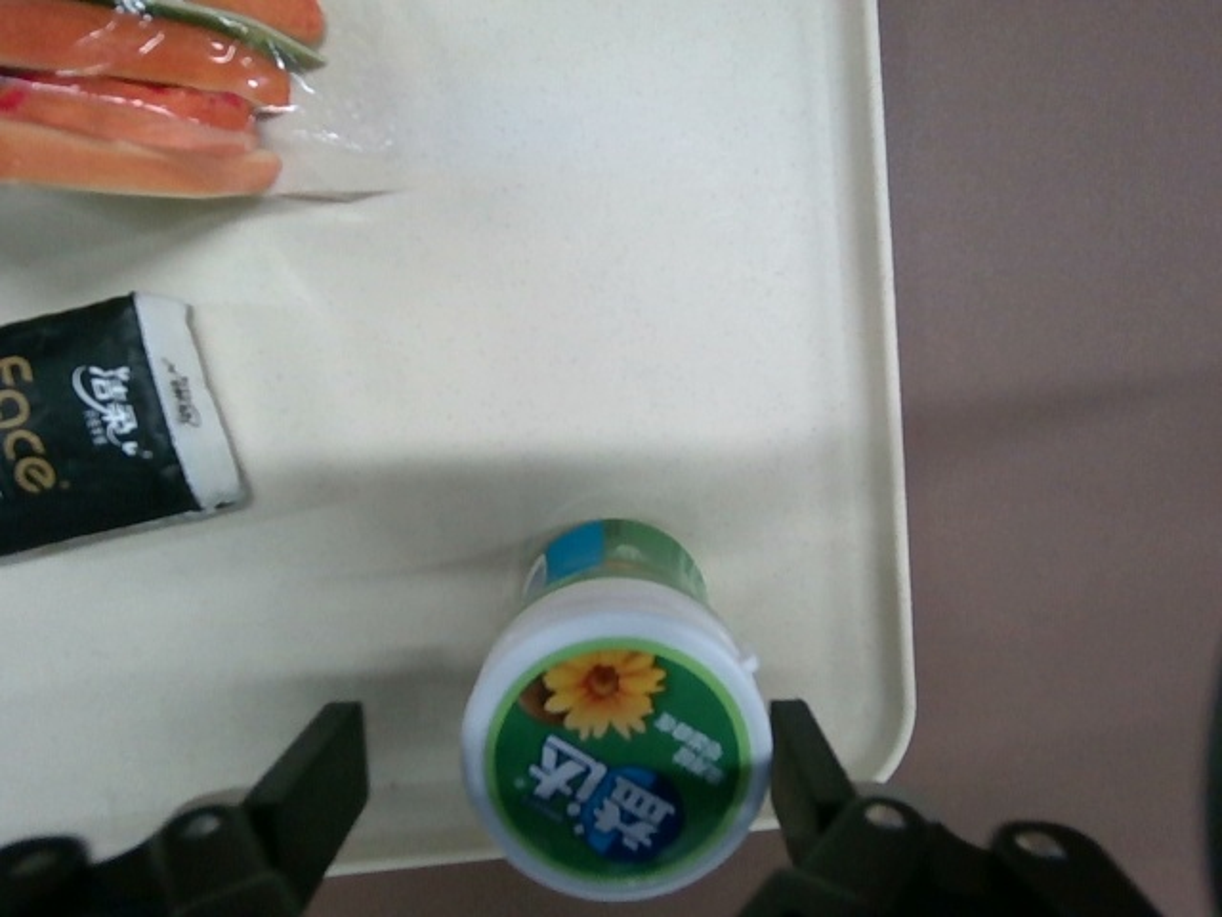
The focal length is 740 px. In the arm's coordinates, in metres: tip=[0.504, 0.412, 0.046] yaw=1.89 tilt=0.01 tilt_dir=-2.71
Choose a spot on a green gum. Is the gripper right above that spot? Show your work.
Green gum: pixel (615, 753)
Spot straight below the gripper: (573, 712)
Offset right in the image ≈ 0.009 m
Offset up in the image ≈ 0.007 m (as if seen from straight overhead; perspective puts the point's pixel below the landing spot)
Image right, in the arm's axes = (cos(yaw), sin(yaw)) = (cos(1.89), sin(1.89)) = (-0.314, 0.949)
Image up, in the arm's axes = (-sin(yaw), cos(yaw)) = (-0.949, -0.314)
Move = offset right · image right + offset up · image up = 0.009 · (-0.314, 0.949) + 0.007 · (-0.949, -0.314) = (-0.009, 0.006) m
Target = tip + move = (0.504, 0.412) + (-0.009, 0.006) = (0.495, 0.418) m
Distance to move = √((-0.009)² + 0.006²) = 0.011 m
Lined up (within 0.02 m)? 0.011 < 0.02, so yes
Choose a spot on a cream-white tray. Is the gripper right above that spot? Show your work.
Cream-white tray: pixel (571, 285)
Spot straight below the gripper: (573, 712)
Offset right in the image ≈ -0.002 m
Offset up in the image ≈ 0.094 m
Image right, in the arm's axes = (cos(yaw), sin(yaw)) = (cos(1.89), sin(1.89)) = (-0.314, 0.949)
Image up, in the arm's axes = (-sin(yaw), cos(yaw)) = (-0.949, -0.314)
Move = offset right · image right + offset up · image up = -0.002 · (-0.314, 0.949) + 0.094 · (-0.949, -0.314) = (-0.089, -0.031) m
Target = tip + move = (0.504, 0.412) + (-0.089, -0.031) = (0.415, 0.381) m
Distance to move = √((-0.089)² + (-0.031)²) = 0.094 m
Lined up (within 0.02 m)? 0.094 ≥ 0.02, so no
